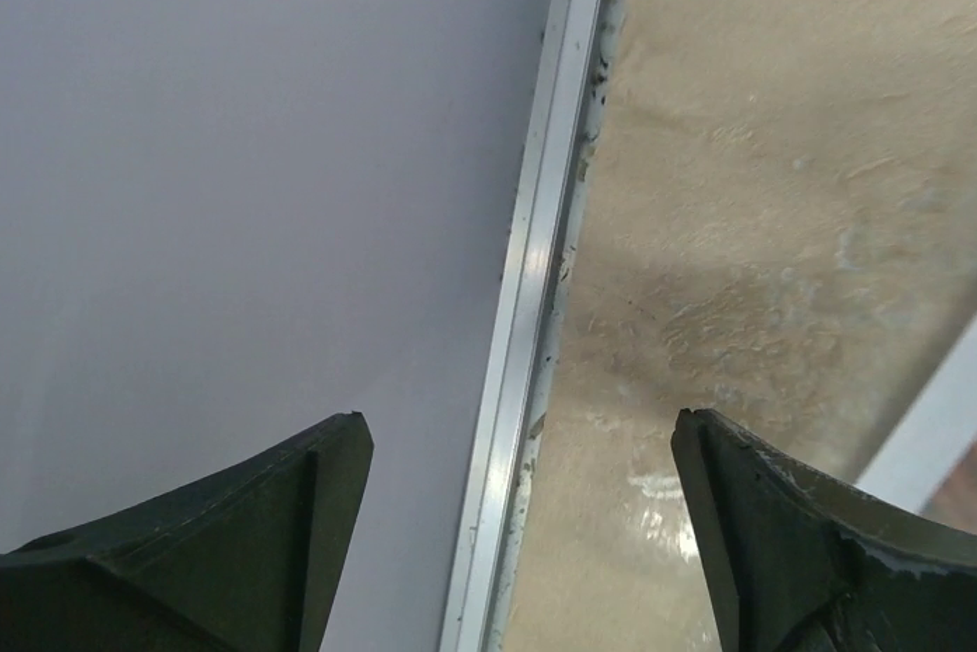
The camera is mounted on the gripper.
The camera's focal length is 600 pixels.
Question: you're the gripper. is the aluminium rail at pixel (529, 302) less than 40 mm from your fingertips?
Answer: no

